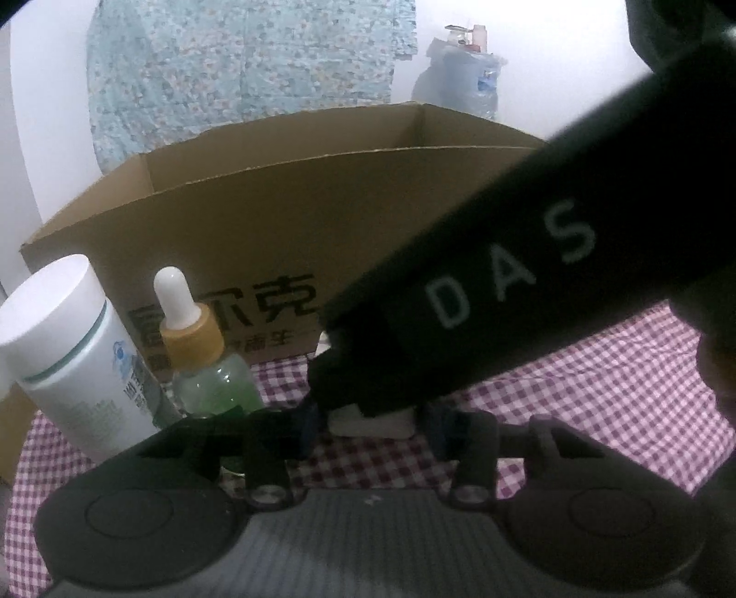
Operator: Not the pixel distance, the real one: how far is the surface at (484, 53) from the surface at (227, 563)? Use cm. Just the number.
Robot: 156.2
Operator: Estimate depth: the surface at (225, 104). Use cm. Just the number.
Robot: 106.7
Operator: The surface at (448, 415) or the surface at (289, 117), farther from camera?
Robot: surface at (289, 117)
Operator: How far into the scene is the surface at (484, 53), counting from the camera? Use cm. Just the number.
Robot: 104.0
